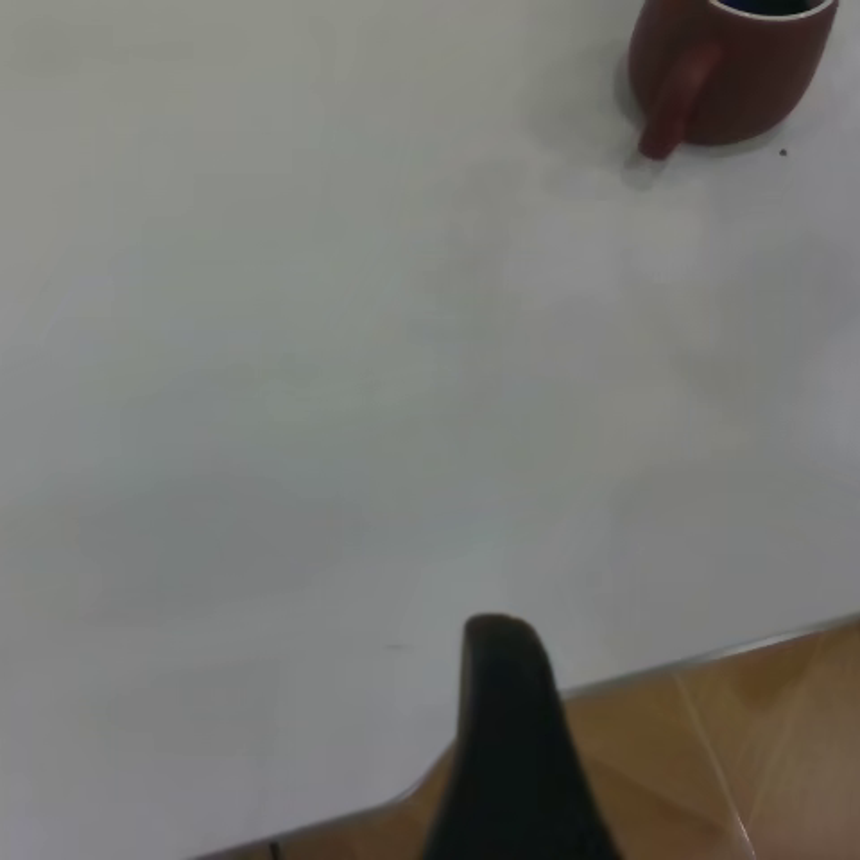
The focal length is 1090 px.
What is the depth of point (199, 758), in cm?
46.4
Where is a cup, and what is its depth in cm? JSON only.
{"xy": [728, 74], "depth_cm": 53.8}
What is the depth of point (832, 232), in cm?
57.6
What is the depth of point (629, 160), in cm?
59.9
